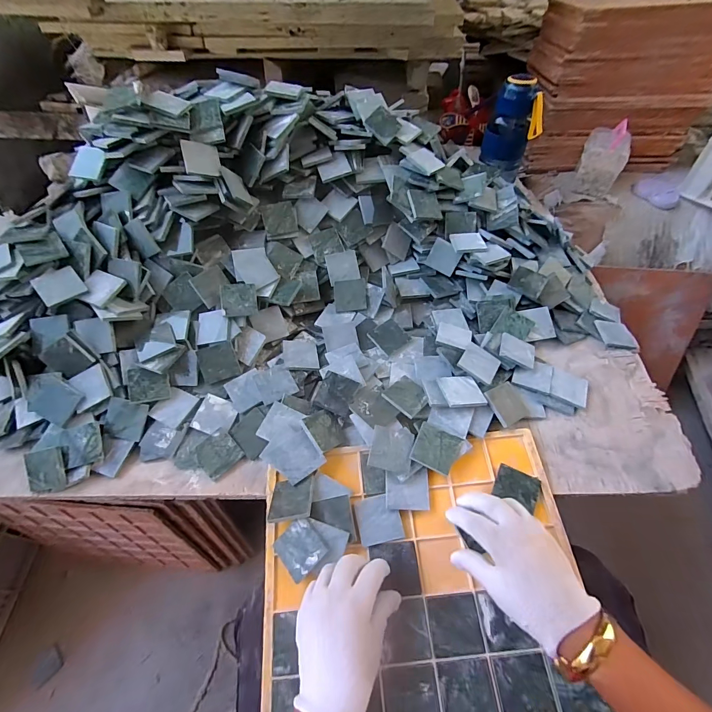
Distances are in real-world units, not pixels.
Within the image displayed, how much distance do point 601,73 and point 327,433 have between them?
95.9 centimetres

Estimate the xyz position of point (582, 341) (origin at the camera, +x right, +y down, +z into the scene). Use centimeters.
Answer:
(34.6, -2.2, 55.4)

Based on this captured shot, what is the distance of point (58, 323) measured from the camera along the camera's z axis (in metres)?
0.495

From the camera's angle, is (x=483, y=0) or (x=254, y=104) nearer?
(x=254, y=104)

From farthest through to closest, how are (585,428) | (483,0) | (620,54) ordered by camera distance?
(483,0) > (620,54) > (585,428)

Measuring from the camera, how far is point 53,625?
2.574 ft

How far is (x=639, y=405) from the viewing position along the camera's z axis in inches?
19.08

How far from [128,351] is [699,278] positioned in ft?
3.826

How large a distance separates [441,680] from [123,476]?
0.436 m

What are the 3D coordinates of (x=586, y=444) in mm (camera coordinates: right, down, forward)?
(293, 112, 459)

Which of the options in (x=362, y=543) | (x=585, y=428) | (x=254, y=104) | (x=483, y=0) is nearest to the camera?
(x=362, y=543)

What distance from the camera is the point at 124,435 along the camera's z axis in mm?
489

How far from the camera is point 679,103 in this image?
0.791m

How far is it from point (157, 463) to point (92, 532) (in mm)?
388

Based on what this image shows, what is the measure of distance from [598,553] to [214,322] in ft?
3.612

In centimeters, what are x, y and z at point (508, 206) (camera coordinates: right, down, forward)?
(24.6, -24.2, 58.5)

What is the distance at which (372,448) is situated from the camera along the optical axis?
42.7 cm

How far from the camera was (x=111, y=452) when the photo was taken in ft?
1.579

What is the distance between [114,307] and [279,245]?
0.251 m

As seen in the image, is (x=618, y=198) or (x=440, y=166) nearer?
(x=440, y=166)

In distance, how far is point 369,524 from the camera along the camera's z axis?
405 millimetres

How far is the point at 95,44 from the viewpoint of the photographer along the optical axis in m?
0.892

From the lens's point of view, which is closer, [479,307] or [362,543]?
[362,543]
